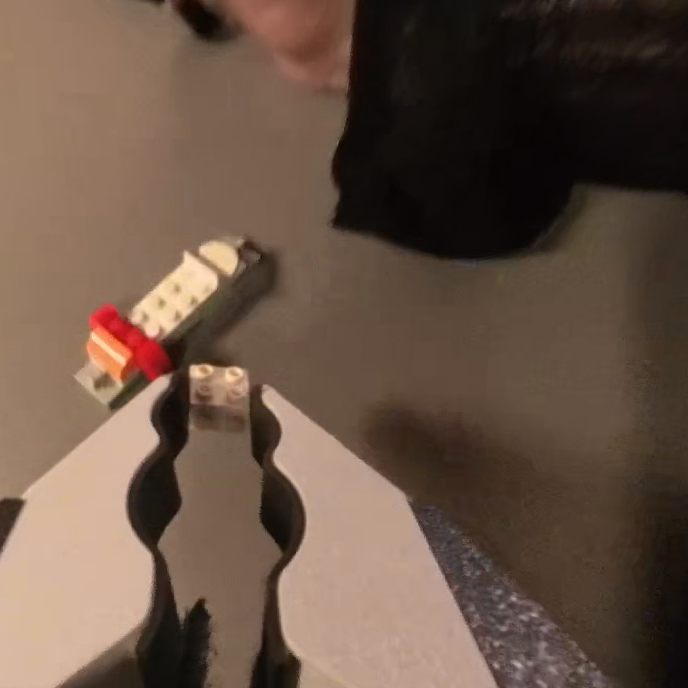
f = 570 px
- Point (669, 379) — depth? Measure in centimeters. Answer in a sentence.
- The distance between the lens and point (669, 379) is 23.0 cm.
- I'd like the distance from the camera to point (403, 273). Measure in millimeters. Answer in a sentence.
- Along the camera's viewing axis, point (403, 273) is 234 mm out.
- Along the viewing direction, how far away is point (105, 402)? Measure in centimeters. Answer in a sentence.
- The distance from the camera to point (105, 402) is 18.0 cm.
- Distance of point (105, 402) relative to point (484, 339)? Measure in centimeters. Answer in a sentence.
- Taking depth into account, point (484, 339) and point (105, 402) are 13.7 cm apart.
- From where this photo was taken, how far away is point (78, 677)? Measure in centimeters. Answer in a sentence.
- From the lens, point (78, 677) is about 5.5 cm away.
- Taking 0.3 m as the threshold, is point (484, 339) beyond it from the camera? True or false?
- False
